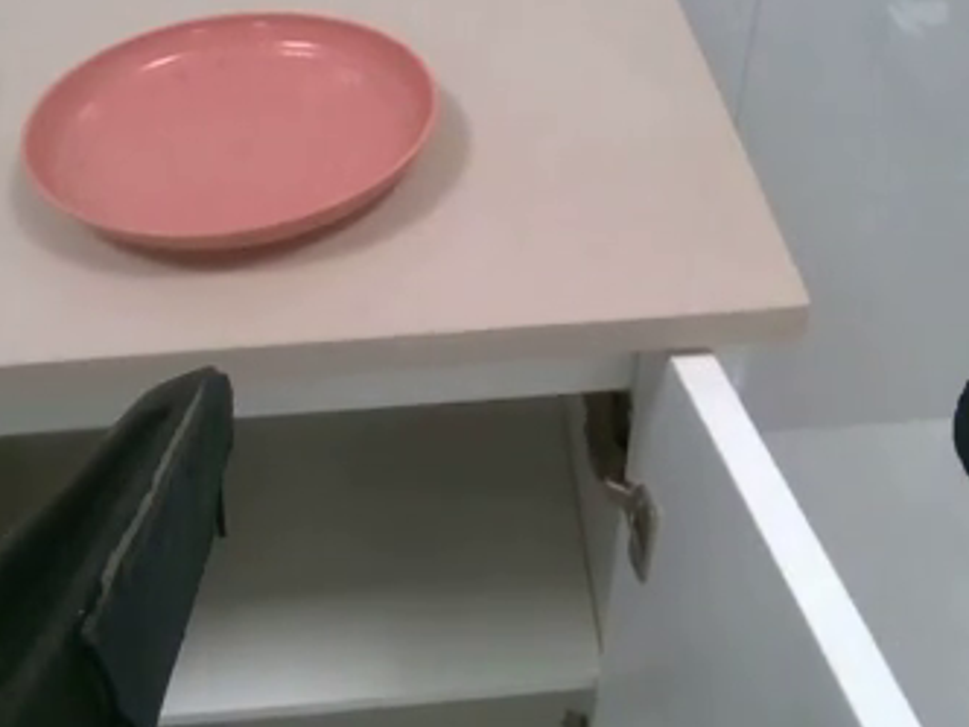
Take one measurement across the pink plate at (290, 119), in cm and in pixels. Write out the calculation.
Real size ≈ 16.3 cm
Edges: (30, 171), (433, 91)
Apparent size = √((433 - 30)² + (171 - 91)²) = 411 px
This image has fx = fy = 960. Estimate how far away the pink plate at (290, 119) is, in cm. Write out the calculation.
Distance from the camera = focal length × real size / apparent size = 960 × 16.3 / 411 = 38.1 cm
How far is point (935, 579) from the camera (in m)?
1.131
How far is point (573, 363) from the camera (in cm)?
37.9
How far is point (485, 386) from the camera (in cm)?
38.5
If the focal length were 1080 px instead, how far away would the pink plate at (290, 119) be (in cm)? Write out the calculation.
Distance from the camera = focal length × real size / apparent size = 1080 × 16.3 / 411 = 42.8 cm
